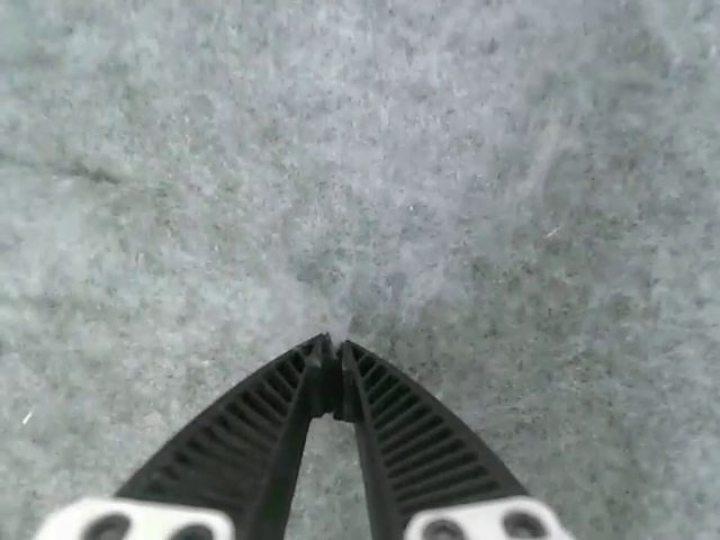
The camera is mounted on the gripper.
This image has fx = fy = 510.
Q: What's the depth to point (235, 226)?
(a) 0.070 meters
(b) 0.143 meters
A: b
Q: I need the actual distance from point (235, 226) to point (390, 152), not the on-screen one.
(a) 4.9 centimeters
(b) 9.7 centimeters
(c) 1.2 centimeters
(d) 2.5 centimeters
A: a
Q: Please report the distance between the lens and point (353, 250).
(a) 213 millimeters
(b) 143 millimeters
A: b
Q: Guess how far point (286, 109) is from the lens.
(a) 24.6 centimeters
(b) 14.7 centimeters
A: b
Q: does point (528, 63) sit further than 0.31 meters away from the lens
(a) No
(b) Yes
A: a
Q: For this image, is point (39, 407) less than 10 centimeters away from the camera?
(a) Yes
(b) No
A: b
